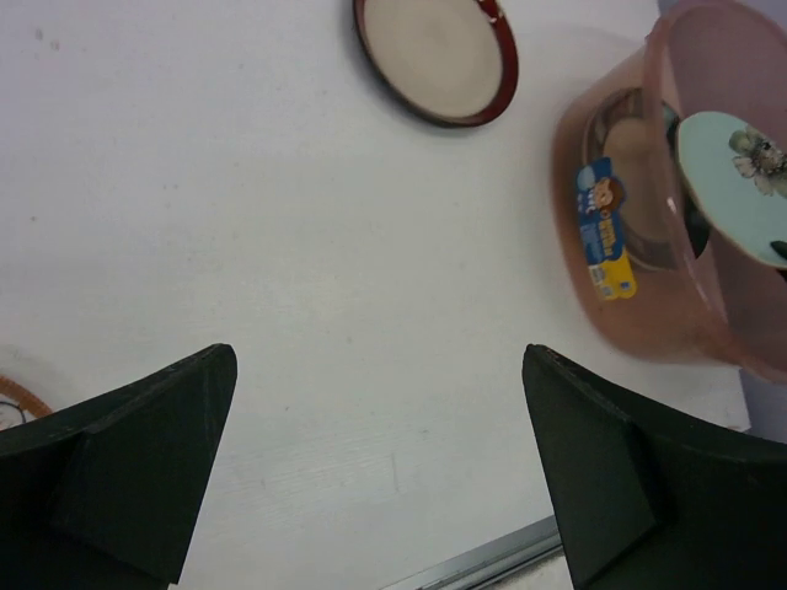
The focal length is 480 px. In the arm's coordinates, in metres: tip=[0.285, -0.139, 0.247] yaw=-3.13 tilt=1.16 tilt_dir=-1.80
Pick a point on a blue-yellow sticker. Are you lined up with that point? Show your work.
Blue-yellow sticker: at (599, 191)
Where the gripper would land if it went straight down: (238, 385)
Offset right in the picture ≈ 0.322 m
Offset up in the picture ≈ 0.192 m
Picture right, in the arm's axes = (cos(yaw), sin(yaw)) = (cos(-3.13), sin(-3.13)) = (-1.000, -0.012)
Picture up, in the arm's axes = (-sin(yaw), cos(yaw)) = (0.012, -1.000)
Move = offset right * picture right + offset up * picture up = 0.322 * (-1.000, -0.012) + 0.192 * (0.012, -1.000) = (-0.320, -0.196) m
Target = tip + move = (0.285, -0.139) + (-0.320, -0.196) = (-0.035, -0.335) m
Length of the move = sqrt((-0.320)^2 + (-0.196)^2) = 0.375 m
Lined up (within 0.02 m)? 0.375 >= 0.02, so no
